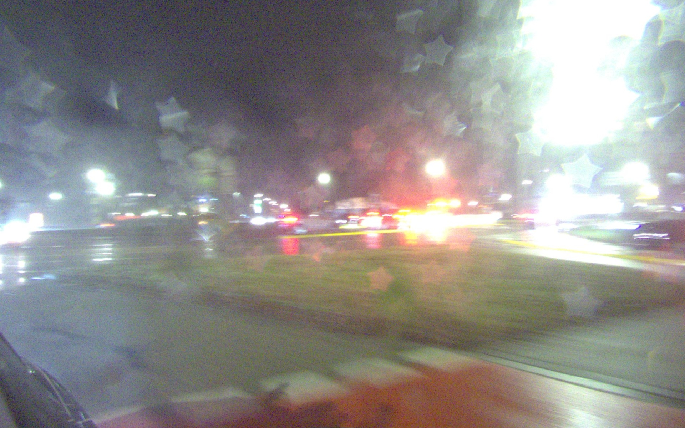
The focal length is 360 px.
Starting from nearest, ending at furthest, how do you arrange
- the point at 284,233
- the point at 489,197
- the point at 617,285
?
1. the point at 617,285
2. the point at 284,233
3. the point at 489,197

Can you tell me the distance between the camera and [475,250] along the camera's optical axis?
10.8 m

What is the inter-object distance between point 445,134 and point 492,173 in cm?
3359

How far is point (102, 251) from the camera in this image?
599 inches

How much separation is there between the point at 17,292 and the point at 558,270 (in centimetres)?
1086

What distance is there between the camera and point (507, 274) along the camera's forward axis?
6.79 metres

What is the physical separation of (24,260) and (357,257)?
39.4ft

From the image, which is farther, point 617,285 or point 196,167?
point 196,167

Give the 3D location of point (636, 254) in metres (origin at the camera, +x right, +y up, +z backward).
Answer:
(8.74, -1.17, -10.40)

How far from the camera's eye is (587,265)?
7419mm

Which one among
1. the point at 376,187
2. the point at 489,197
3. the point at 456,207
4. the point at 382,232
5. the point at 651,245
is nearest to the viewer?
the point at 651,245

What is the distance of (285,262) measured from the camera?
9.24 metres

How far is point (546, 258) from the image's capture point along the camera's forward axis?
28.0 ft

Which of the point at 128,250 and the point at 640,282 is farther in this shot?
the point at 128,250

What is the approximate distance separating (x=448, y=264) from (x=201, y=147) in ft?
21.6

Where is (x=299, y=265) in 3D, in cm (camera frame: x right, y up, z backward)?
(-94, -129, -891)

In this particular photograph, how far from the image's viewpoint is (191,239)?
20.7 metres

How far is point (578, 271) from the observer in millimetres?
6978

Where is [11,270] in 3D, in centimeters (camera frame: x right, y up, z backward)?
(-951, -165, -1038)

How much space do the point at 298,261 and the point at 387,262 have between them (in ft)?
7.69

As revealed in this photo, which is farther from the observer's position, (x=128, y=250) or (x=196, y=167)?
(x=128, y=250)

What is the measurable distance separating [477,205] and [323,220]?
2058 cm

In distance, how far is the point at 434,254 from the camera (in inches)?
400
